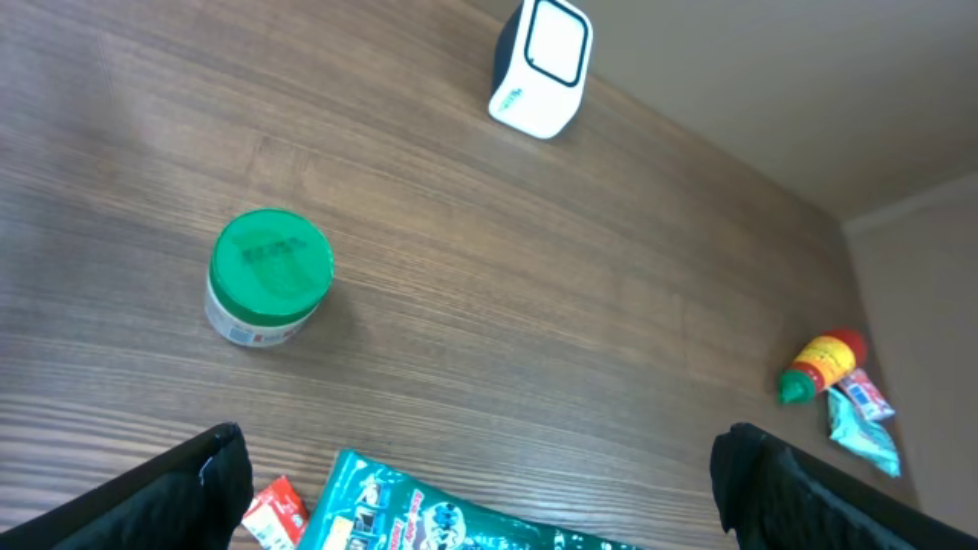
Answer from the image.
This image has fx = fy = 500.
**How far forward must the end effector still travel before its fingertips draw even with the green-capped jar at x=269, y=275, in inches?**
Around 7.0 inches forward.

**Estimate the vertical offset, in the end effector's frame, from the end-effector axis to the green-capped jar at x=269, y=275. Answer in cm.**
The gripper should go 5.0 centimeters down.

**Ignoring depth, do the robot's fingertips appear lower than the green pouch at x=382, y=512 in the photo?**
No.

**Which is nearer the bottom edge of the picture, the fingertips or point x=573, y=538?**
Point x=573, y=538 is closer to the bottom edge than the fingertips.

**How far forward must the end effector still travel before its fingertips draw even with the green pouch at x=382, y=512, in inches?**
Around 6.0 inches forward.

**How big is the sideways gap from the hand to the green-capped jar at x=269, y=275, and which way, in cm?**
I'd say 12.3 centimeters left.

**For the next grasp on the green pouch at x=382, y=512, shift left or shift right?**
Left, I think.

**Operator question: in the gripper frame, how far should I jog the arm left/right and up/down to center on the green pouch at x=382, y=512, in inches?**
It's 2.8 inches left and 8.2 inches down in the gripper's frame.

